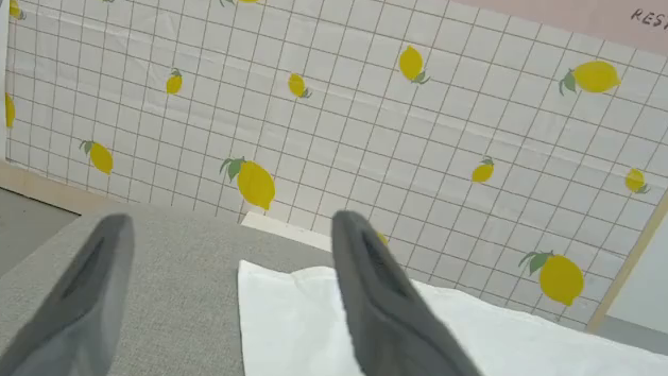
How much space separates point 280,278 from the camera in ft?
1.510

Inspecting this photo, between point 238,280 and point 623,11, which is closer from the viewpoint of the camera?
point 238,280

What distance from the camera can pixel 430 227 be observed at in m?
1.066

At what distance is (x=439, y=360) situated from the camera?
99 mm

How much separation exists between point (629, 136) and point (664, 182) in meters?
0.102

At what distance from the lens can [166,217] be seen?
52.9cm

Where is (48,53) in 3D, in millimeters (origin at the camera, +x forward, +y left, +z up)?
(987, 585, 284)

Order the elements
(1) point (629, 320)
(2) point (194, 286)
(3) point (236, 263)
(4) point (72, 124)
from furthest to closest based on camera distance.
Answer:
(1) point (629, 320)
(4) point (72, 124)
(3) point (236, 263)
(2) point (194, 286)

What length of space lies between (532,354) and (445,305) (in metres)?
0.078

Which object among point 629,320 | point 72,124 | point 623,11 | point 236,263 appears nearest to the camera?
point 236,263

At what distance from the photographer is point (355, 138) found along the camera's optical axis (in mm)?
1015

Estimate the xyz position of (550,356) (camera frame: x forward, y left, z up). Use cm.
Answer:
(47.7, -17.5, -13.9)

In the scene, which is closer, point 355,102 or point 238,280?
point 238,280

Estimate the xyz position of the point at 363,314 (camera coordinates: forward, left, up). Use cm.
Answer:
(10.9, -0.6, -2.5)

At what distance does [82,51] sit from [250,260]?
74.5 cm

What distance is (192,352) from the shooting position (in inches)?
13.57

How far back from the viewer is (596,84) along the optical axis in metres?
0.961

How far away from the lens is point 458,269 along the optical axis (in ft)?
3.575

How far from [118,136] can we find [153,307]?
763 mm

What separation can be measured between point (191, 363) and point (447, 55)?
764mm

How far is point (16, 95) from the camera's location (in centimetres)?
102.3

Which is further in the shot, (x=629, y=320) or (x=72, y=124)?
(x=629, y=320)

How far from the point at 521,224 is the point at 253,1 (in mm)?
636
